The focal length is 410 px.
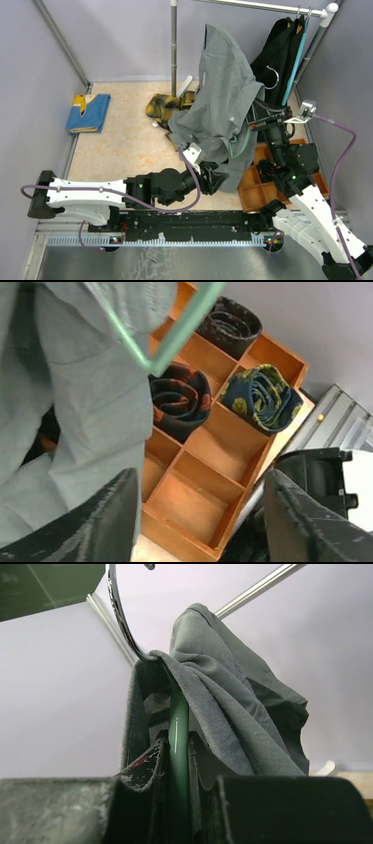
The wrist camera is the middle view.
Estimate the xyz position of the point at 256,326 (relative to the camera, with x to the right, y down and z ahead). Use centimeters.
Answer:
(10.0, -13.6, 58.6)

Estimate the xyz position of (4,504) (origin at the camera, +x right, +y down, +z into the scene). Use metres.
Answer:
(-0.149, 0.068, 0.339)

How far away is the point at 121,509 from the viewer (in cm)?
11.3

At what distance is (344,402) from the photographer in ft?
2.20

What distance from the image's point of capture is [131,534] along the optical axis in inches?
4.99

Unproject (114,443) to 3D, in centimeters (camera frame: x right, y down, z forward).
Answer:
(-4.8, 1.5, 27.8)

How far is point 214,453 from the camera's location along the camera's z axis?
519 millimetres

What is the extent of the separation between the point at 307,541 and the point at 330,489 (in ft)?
0.99

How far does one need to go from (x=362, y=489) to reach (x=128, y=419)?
22.0 centimetres

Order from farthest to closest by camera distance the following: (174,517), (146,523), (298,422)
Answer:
(298,422), (174,517), (146,523)

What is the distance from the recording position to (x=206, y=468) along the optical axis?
45.9cm

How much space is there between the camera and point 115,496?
116 mm

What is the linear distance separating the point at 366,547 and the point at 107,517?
0.192 ft

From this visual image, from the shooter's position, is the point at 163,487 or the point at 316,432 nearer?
the point at 163,487

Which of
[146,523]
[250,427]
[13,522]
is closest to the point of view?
[13,522]

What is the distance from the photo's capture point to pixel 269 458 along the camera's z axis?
0.55 meters

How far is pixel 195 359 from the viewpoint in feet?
1.88

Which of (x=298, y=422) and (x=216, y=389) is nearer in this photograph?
(x=216, y=389)

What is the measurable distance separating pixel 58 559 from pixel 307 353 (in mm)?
652

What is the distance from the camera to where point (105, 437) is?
0.27 m

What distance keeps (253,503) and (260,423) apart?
9.4 centimetres

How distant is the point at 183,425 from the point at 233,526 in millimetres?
119

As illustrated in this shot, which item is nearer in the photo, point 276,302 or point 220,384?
point 220,384
